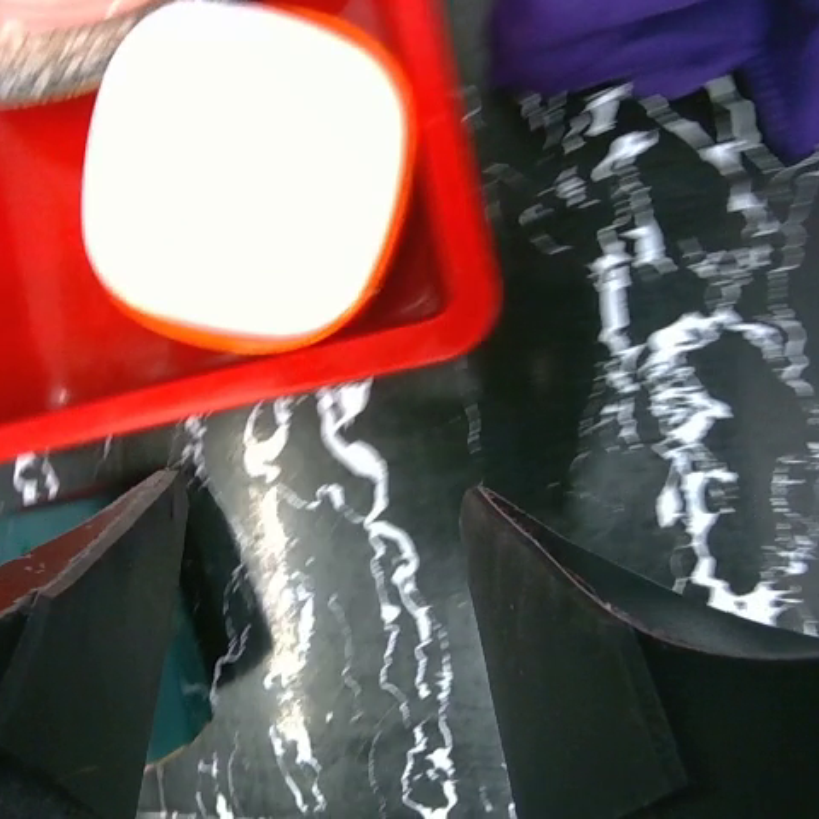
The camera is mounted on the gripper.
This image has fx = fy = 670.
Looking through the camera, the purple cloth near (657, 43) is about 9.0 inches away.
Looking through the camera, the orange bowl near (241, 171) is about 8.9 inches away.
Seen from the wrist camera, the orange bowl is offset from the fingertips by 1.0 inches to the left.
